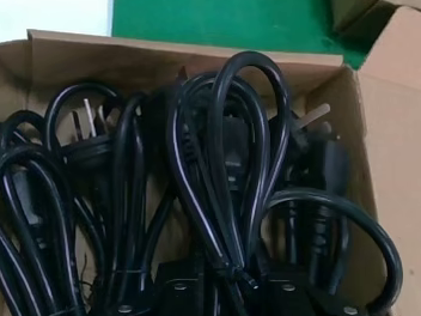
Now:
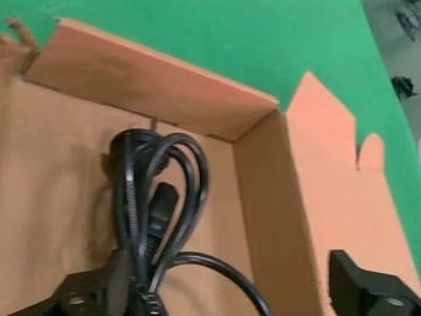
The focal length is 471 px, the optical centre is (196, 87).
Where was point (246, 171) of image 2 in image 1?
out of view
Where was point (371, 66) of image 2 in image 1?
out of view
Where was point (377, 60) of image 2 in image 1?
out of view
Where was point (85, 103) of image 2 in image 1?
out of view
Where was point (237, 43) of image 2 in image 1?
out of view
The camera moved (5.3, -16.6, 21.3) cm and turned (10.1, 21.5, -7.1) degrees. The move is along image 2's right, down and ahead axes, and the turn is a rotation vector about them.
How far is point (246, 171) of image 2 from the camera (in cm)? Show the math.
In image 1: out of view, so can't triangulate
Estimated depth: about 35.4 cm
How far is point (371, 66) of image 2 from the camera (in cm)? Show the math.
In image 1: out of view, so can't triangulate
Estimated depth: about 63.1 cm
